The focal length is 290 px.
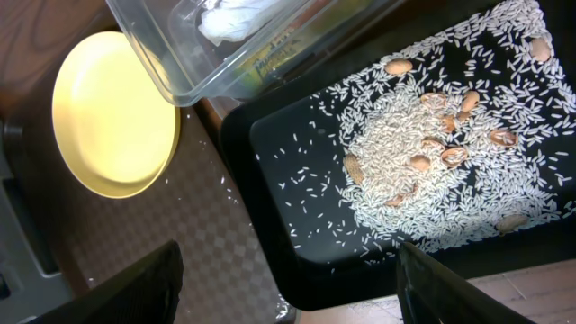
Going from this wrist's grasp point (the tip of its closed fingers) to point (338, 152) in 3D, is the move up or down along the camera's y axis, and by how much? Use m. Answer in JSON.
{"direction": "up", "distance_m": 0.042}

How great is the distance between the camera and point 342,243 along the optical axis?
0.894ft

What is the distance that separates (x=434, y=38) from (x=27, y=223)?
523mm

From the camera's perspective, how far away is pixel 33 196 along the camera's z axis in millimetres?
402

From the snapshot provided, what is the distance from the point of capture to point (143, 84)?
12.83 inches

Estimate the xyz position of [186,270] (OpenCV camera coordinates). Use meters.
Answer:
(-0.114, 0.127, 0.336)

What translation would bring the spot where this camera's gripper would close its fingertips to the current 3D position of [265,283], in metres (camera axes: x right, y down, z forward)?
(-0.021, 0.093, 0.210)

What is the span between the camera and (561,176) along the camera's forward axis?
0.21 m

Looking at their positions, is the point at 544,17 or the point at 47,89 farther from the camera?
the point at 47,89

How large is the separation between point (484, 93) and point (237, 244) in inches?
10.36

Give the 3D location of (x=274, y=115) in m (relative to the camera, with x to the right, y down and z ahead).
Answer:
(-0.010, -0.043, 0.281)

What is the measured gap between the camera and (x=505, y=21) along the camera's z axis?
0.21 m

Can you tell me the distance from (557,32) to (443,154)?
0.364ft

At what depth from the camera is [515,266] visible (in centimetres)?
20.6

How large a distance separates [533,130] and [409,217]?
0.365 ft

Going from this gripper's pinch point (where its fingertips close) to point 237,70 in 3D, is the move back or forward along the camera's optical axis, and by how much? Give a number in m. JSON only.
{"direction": "forward", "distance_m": 0.101}

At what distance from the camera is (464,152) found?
0.755ft

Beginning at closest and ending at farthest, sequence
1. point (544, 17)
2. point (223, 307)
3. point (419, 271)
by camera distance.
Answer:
1. point (419, 271)
2. point (544, 17)
3. point (223, 307)

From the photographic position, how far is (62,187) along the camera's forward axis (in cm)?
39.0

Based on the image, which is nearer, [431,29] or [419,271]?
[419,271]

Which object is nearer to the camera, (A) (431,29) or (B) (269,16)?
(A) (431,29)

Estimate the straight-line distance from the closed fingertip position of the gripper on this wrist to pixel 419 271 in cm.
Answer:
4.1

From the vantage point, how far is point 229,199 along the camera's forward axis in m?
0.31

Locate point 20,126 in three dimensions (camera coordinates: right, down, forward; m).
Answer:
(-0.370, -0.048, 0.403)

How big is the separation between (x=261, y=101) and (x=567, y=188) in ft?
0.82

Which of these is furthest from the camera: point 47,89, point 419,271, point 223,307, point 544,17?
point 47,89

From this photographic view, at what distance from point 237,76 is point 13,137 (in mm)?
401
